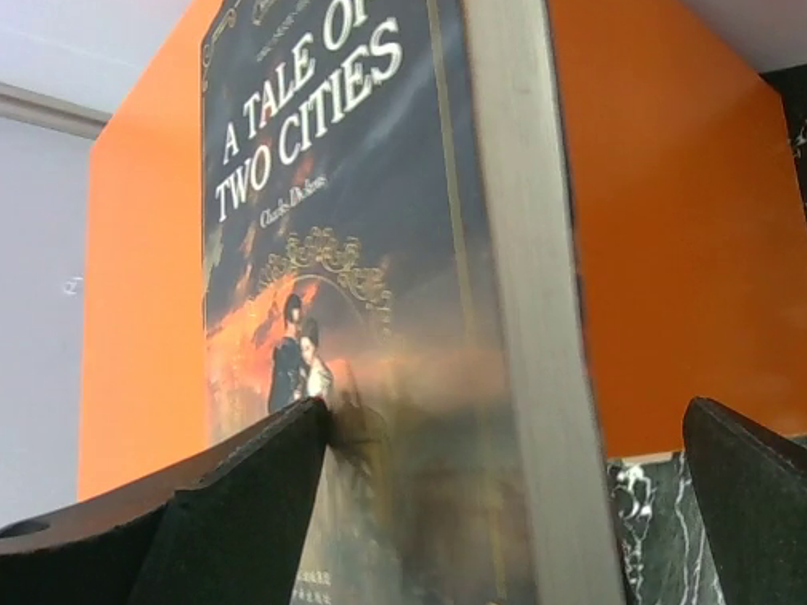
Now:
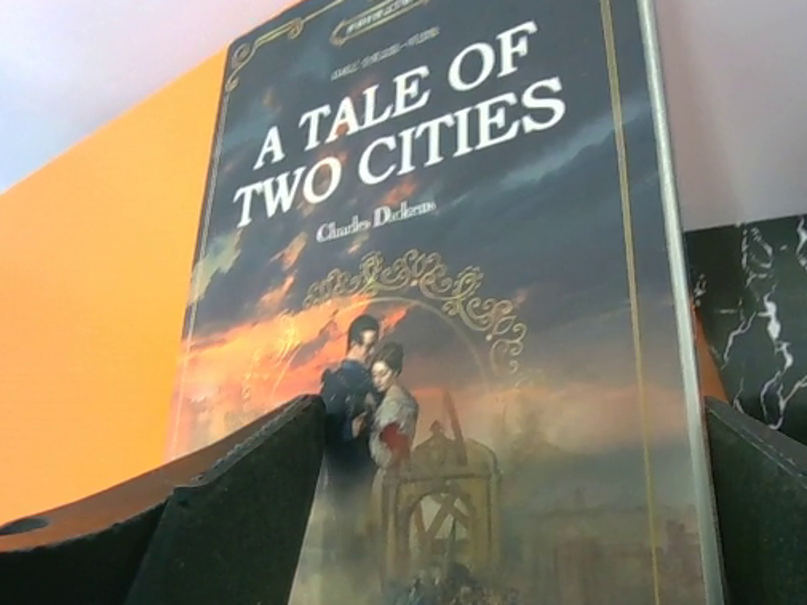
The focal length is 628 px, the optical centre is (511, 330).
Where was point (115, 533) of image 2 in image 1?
on the gripper
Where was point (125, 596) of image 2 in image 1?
on the gripper
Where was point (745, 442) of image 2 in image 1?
on the gripper
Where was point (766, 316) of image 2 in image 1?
out of view
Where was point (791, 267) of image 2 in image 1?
out of view
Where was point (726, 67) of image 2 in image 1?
out of view
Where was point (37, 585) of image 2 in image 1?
on the gripper
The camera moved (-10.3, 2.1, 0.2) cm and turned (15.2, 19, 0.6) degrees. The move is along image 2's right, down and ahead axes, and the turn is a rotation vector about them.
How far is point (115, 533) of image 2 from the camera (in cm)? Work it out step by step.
Match in image 1: it moves with the camera, so can't triangulate
Depth ≈ 7.2 cm
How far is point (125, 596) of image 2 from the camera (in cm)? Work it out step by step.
Match in image 1: it moves with the camera, so can't triangulate
Depth ≈ 7.3 cm
